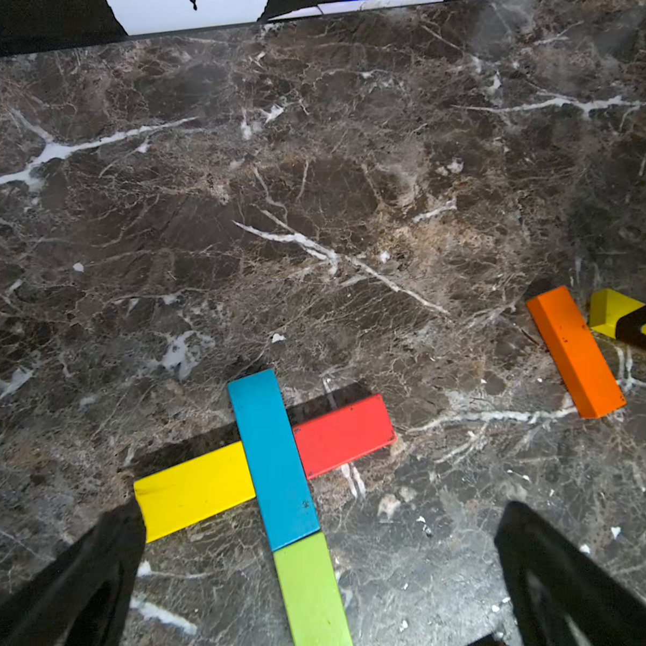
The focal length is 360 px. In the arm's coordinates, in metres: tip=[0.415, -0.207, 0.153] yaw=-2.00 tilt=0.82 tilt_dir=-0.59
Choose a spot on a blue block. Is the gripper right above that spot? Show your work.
Blue block: at (285, 503)
Going straight down, the gripper lands at: (278, 482)
Offset right in the picture: about 0.004 m
Offset up in the picture: about -0.010 m
Picture right, in the arm's axes = (cos(yaw), sin(yaw)) = (cos(-2.00), sin(-2.00)) = (-0.416, -0.909)
Picture up, in the arm's axes = (-sin(yaw), cos(yaw)) = (0.909, -0.416)
Move = offset right * picture right + offset up * picture up = 0.004 * (-0.416, -0.909) + (-0.010) * (0.909, -0.416) = (-0.011, 0.001) m
Goal = tip + move = (0.415, -0.207) + (-0.011, 0.001) = (0.404, -0.206) m
Distance to move = sqrt((-0.011)^2 + 0.001^2) = 0.011 m
Lined up (within 0.02 m)? 0.011 < 0.02, so yes
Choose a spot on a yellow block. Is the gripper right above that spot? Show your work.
Yellow block: at (205, 485)
Going straight down, the gripper lands at: (278, 482)
Offset right in the picture: about -0.040 m
Offset up in the picture: about -0.001 m
Picture right, in the arm's axes = (cos(yaw), sin(yaw)) = (cos(-2.00), sin(-2.00)) = (-0.416, -0.909)
Picture up, in the arm's axes = (-sin(yaw), cos(yaw)) = (0.909, -0.416)
Move = offset right * picture right + offset up * picture up = -0.040 * (-0.416, -0.909) + (-0.001) * (0.909, -0.416) = (0.016, 0.037) m
Goal = tip + move = (0.415, -0.207) + (0.016, 0.037) = (0.431, -0.170) m
Distance to move = sqrt(0.016^2 + 0.037^2) = 0.040 m
Lined up (within 0.02 m)? 0.040 >= 0.02, so no
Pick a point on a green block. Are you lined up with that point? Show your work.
Green block: at (309, 588)
Going straight down, the gripper lands at: (278, 482)
Offset right in the picture: about 0.018 m
Offset up in the picture: about -0.050 m
Picture right, in the arm's axes = (cos(yaw), sin(yaw)) = (cos(-2.00), sin(-2.00)) = (-0.416, -0.909)
Picture up, in the arm's axes = (-sin(yaw), cos(yaw)) = (0.909, -0.416)
Move = offset right * picture right + offset up * picture up = 0.018 * (-0.416, -0.909) + (-0.050) * (0.909, -0.416) = (-0.053, 0.004) m
Goal = tip + move = (0.415, -0.207) + (-0.053, 0.004) = (0.362, -0.203) m
Distance to move = sqrt((-0.053)^2 + 0.004^2) = 0.053 m
Lined up (within 0.02 m)? 0.053 >= 0.02, so no
